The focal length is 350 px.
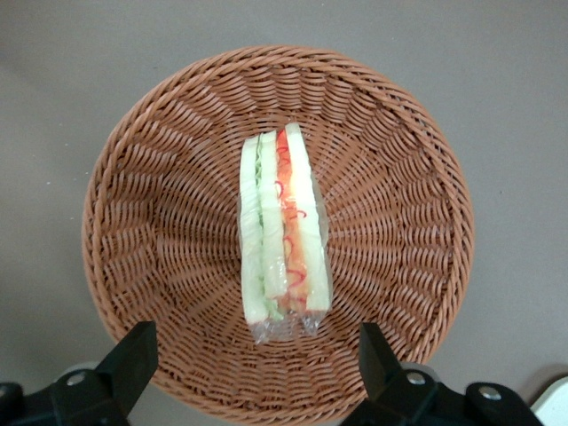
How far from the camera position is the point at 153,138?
0.851 feet

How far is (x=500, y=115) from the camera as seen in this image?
296 millimetres

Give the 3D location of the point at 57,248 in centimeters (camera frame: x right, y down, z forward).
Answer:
(-20.9, 2.9, 31.1)

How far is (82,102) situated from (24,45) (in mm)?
63

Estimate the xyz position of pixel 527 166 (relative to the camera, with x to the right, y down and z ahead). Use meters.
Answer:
(0.213, -0.045, 0.302)

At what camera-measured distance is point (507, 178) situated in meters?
0.304

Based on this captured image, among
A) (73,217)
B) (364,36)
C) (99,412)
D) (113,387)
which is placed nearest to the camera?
(99,412)

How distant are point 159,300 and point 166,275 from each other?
2.2cm

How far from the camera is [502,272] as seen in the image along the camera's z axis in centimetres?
31.7

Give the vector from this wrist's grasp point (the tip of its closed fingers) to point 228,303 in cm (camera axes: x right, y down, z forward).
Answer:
(-3.9, 2.3, 14.1)

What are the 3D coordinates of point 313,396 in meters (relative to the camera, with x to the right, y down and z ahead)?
(0.023, 0.148, 0.284)

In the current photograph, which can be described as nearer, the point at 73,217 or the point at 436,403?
the point at 436,403

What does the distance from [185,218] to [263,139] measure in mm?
101

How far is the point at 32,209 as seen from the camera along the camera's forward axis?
30.6 cm

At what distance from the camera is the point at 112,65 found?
28.9 centimetres

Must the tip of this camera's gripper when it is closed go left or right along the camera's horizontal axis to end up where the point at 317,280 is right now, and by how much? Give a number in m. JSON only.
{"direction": "right", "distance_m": 0.029}

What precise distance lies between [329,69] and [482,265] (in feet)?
0.737

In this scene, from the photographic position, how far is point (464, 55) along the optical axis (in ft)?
0.946

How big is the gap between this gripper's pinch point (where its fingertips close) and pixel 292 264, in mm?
41

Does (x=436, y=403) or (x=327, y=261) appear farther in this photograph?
(x=327, y=261)

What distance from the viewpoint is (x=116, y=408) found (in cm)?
8.5

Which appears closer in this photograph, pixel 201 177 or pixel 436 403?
pixel 436 403

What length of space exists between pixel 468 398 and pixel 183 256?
24.9 centimetres

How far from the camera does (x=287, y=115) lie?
0.285 meters

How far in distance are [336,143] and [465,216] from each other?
0.373 ft

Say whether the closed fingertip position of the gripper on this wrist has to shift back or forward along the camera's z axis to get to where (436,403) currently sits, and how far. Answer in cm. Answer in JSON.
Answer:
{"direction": "back", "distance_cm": 6.6}

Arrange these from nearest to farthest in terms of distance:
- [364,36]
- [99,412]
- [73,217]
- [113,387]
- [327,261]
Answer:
[99,412]
[113,387]
[327,261]
[364,36]
[73,217]
